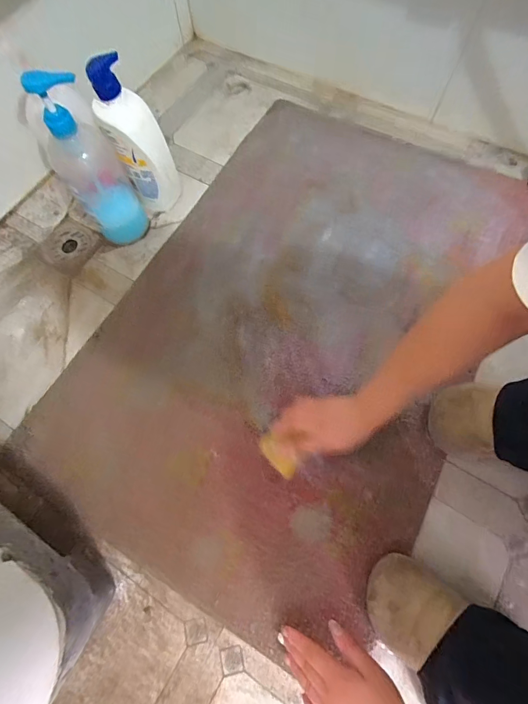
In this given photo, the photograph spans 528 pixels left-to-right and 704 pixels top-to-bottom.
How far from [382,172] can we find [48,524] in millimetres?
830

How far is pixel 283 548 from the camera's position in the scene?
0.45m

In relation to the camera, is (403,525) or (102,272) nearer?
(403,525)

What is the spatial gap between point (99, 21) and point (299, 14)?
481 mm

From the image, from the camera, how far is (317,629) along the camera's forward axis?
0.41m

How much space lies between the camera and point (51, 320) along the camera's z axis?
0.58m

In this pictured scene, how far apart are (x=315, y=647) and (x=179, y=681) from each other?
18.2 cm

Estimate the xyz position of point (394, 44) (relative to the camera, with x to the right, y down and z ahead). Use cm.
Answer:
(27.7, -65.2, 70.6)

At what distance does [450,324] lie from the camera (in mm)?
333

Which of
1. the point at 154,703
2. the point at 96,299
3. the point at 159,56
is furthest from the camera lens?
the point at 159,56

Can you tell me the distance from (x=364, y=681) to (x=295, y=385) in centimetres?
33.3

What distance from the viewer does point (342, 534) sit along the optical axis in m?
0.44

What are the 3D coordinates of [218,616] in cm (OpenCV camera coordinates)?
(-5.7, 33.6, 42.1)

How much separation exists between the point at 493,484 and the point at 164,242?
663 mm

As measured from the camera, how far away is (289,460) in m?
0.47

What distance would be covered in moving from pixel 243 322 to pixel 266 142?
1.373 ft

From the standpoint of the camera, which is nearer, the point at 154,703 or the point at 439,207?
the point at 154,703

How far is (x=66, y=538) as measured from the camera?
1.495 feet

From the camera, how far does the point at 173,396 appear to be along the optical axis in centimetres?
52.0

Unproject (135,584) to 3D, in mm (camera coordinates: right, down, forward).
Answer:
(-169, 307, 438)

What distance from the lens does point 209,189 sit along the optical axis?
0.67 m

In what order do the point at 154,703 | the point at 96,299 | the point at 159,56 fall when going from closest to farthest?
the point at 154,703
the point at 96,299
the point at 159,56

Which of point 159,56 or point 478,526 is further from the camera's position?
point 159,56
